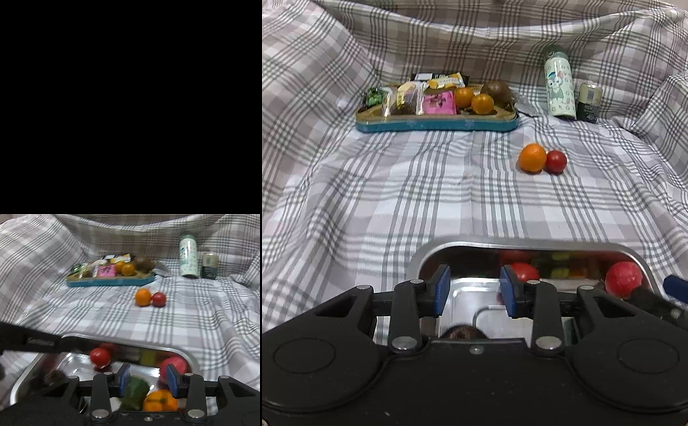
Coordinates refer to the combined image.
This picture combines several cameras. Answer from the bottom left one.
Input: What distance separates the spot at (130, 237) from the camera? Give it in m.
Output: 0.608 m.
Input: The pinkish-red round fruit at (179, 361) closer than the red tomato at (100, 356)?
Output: Yes.
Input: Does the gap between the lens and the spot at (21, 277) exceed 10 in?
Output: Yes.
